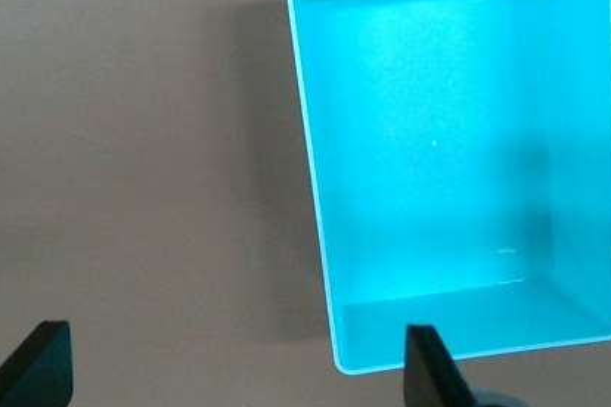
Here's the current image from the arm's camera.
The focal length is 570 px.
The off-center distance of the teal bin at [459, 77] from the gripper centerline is 6.9 inches right.
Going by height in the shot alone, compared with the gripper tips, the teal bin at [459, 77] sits higher.
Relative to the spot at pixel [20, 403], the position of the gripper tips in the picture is higher.
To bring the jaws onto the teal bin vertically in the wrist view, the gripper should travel 2.6 inches up.
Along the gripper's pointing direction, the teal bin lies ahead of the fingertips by 14.3 inches.
